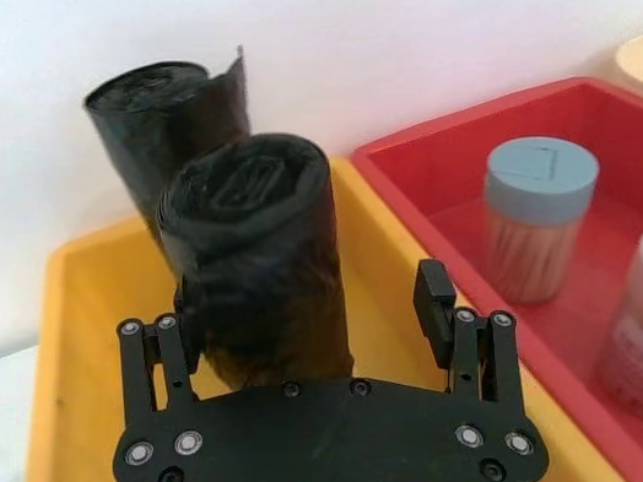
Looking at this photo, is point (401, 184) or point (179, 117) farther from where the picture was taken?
Point (401, 184)
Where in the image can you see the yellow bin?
(57, 341)
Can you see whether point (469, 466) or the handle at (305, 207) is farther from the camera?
Not found
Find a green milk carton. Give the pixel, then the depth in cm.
Can't see any green milk carton
